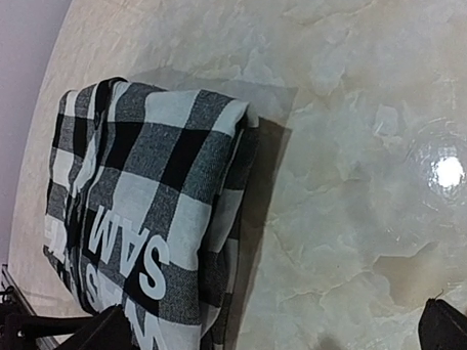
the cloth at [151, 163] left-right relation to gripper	Left.
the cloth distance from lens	0.217 meters.
